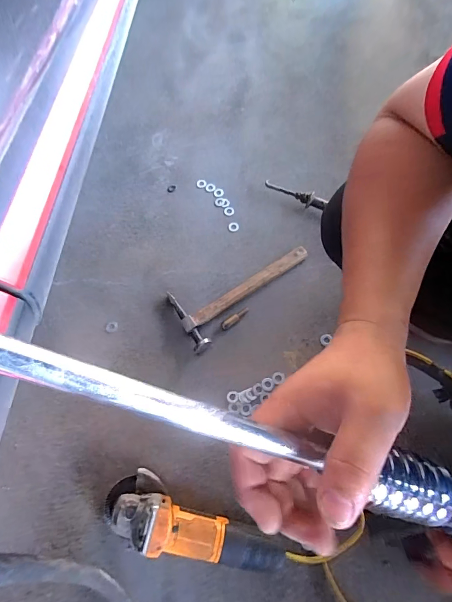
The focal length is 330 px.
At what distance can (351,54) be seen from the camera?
94.8 centimetres

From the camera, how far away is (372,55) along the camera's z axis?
946 millimetres

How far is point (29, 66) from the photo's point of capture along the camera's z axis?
0.866 feet

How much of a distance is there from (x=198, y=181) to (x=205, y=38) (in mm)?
534

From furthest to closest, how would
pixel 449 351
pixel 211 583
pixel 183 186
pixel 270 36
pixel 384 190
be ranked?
pixel 270 36 > pixel 183 186 > pixel 449 351 > pixel 211 583 > pixel 384 190

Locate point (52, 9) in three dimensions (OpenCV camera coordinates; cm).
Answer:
(-15.0, -25.3, 28.7)

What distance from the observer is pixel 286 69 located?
0.929 metres

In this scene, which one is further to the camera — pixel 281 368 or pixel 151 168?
pixel 151 168

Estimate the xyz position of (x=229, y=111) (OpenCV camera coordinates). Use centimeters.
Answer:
(0.9, -50.4, 88.1)

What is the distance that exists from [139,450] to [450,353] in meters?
0.628

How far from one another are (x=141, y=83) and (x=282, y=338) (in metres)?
0.791

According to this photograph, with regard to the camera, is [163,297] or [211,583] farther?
[163,297]

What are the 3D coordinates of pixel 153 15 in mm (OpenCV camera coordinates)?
(-218, -862, 1003)

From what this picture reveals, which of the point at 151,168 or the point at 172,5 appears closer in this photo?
the point at 151,168

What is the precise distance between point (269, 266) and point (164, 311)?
0.779 ft

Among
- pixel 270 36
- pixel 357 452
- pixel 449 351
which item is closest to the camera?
pixel 357 452

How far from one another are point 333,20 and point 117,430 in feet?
4.166

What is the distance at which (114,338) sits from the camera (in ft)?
2.232

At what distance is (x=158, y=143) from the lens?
84.9 centimetres

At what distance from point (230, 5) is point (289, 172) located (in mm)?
716

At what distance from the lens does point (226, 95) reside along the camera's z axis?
0.903m

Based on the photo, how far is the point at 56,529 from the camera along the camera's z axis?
0.566 metres

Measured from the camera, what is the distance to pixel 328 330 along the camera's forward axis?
26.00 inches
